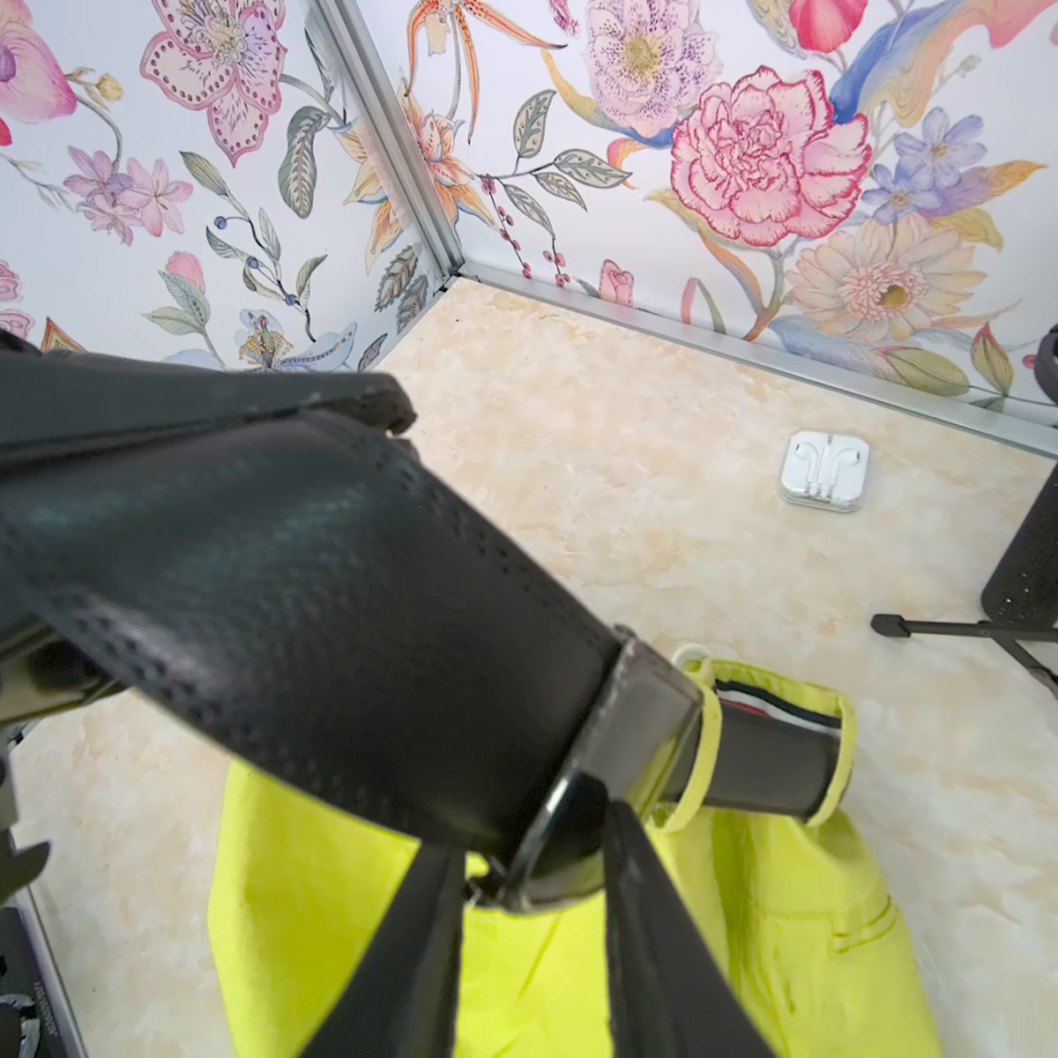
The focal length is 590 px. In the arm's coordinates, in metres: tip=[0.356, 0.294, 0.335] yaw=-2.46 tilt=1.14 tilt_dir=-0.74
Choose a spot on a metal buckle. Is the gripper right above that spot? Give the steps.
Metal buckle: at (630, 743)
Where the gripper would land: (536, 844)
Gap right in the image ≈ 0.018 m
Gap up in the image ≈ 0.010 m
Image right, in the arm's axes = (cos(yaw), sin(yaw)) = (cos(-2.46), sin(-2.46)) = (-0.777, -0.630)
Image up, in the arm's axes = (-sin(yaw), cos(yaw)) = (0.630, -0.777)
Move = gap right × image right + gap up × image up = 0.018 × (-0.777, -0.630) + 0.010 × (0.630, -0.777) = (-0.008, -0.019) m
Target = tip + move = (0.356, 0.294) + (-0.008, -0.019) = (0.348, 0.275) m
Length of the move = √((-0.008)² + (-0.019)²) = 0.021 m
Lined up (within 0.02 m)? 0.021 ≥ 0.02, so no
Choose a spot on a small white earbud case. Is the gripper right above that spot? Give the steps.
Small white earbud case: at (824, 472)
Where the gripper would land: (536, 844)
Gap right in the image ≈ 0.141 m
Gap up in the image ≈ 0.281 m
Image right, in the arm's axes = (cos(yaw), sin(yaw)) = (cos(-2.46), sin(-2.46)) = (-0.777, -0.630)
Image up, in the arm's axes = (-sin(yaw), cos(yaw)) = (0.630, -0.777)
Move = gap right × image right + gap up × image up = 0.141 × (-0.777, -0.630) + 0.281 × (0.630, -0.777) = (0.067, -0.307) m
Target = tip + move = (0.356, 0.294) + (0.067, -0.307) = (0.423, -0.013) m
Length of the move = √(0.067² + (-0.307)²) = 0.314 m
Lined up (within 0.02 m)? 0.314 ≥ 0.02, so no
